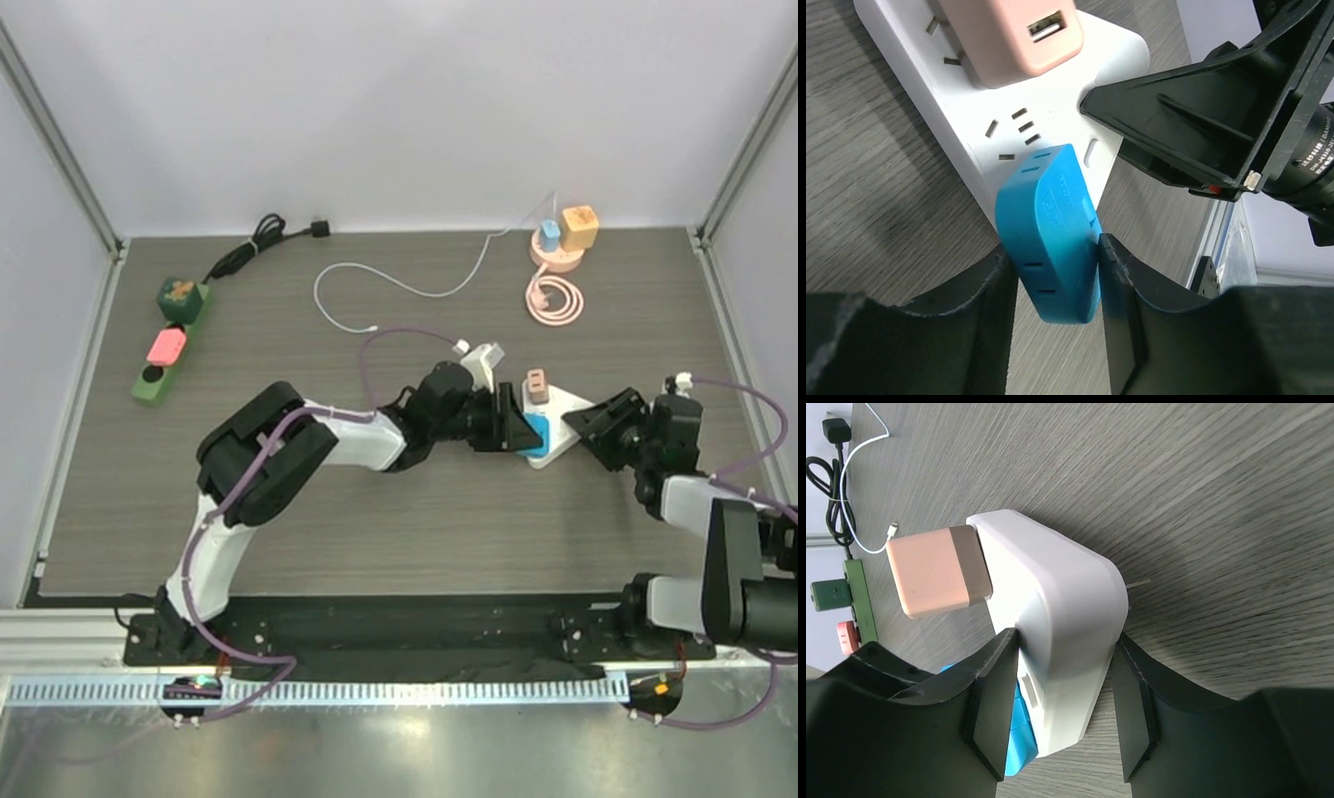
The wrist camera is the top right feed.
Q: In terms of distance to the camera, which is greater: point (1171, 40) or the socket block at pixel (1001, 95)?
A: point (1171, 40)
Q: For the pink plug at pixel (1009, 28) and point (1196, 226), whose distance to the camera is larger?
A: point (1196, 226)
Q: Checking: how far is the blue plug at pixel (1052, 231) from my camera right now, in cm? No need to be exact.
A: 11
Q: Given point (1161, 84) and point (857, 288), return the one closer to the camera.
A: point (857, 288)
